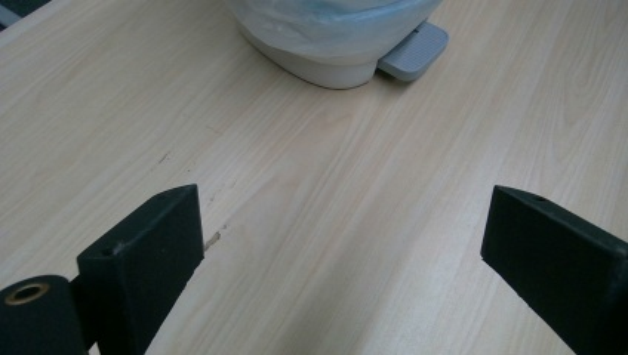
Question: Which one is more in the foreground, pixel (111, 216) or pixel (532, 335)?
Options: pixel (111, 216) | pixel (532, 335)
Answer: pixel (532, 335)

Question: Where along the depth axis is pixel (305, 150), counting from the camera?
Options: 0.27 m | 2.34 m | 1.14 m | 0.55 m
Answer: 0.27 m

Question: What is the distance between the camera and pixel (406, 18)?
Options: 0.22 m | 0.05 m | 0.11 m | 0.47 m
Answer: 0.22 m

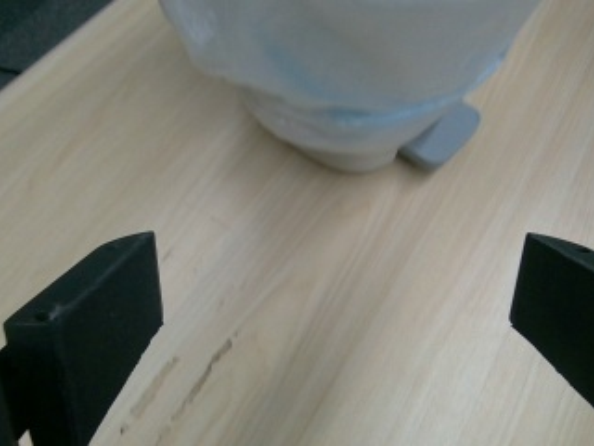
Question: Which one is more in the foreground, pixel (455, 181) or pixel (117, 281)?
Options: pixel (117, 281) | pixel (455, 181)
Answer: pixel (117, 281)

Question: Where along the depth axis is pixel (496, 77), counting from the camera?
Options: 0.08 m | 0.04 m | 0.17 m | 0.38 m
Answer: 0.38 m

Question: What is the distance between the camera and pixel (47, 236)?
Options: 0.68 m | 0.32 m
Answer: 0.32 m

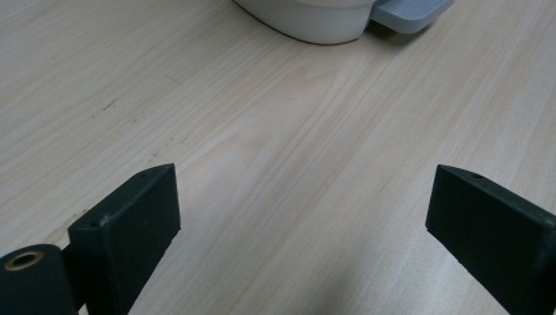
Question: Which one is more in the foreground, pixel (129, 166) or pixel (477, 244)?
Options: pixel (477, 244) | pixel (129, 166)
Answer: pixel (477, 244)

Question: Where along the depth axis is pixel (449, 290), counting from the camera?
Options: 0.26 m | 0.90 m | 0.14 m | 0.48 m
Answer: 0.14 m

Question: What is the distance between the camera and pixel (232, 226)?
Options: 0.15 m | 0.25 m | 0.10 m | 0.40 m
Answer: 0.15 m

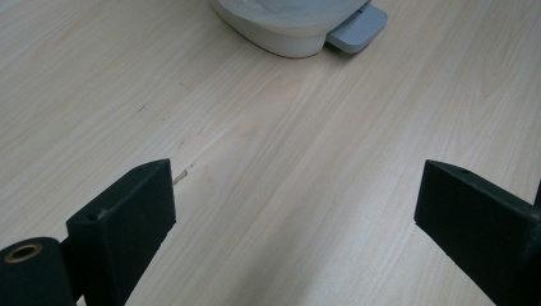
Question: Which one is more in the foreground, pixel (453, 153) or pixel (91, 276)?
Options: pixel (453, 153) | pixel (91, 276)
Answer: pixel (91, 276)

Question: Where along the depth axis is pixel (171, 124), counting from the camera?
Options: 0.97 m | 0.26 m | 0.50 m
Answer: 0.26 m

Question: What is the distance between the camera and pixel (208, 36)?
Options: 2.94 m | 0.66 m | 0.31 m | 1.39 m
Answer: 0.31 m

